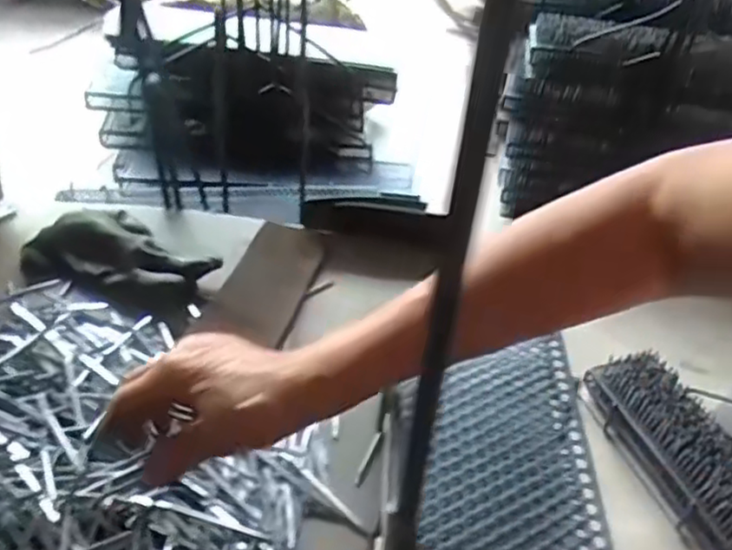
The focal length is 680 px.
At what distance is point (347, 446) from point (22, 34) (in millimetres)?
2382

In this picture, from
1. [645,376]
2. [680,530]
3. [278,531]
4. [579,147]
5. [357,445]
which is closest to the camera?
[278,531]

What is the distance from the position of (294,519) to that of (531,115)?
1.338m

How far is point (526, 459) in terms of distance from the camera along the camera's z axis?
1.586ft

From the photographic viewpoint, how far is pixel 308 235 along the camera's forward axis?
0.767m

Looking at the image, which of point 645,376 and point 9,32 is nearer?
point 645,376

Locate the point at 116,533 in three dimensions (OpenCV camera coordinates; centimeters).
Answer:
(-17.4, 18.0, 47.2)

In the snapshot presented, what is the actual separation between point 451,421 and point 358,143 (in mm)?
1040

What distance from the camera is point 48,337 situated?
61.5 centimetres

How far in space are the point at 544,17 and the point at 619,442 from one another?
938 mm

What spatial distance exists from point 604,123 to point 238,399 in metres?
1.439

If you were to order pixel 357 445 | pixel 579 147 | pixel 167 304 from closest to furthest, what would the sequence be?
pixel 357 445
pixel 167 304
pixel 579 147

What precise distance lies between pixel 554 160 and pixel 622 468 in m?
0.785

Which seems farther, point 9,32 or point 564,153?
point 9,32

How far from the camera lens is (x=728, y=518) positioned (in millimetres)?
1019

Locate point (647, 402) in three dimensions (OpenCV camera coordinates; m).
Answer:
(0.489, 0.221, 1.180)

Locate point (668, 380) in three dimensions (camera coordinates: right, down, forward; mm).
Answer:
(532, 186, 1195)

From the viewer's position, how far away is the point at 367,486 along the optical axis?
539 mm

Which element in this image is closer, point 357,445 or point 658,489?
point 357,445

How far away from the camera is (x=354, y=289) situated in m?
0.727

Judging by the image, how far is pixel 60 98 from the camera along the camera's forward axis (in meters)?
2.033

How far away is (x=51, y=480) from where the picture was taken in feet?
1.592

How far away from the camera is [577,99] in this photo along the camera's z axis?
159.2cm
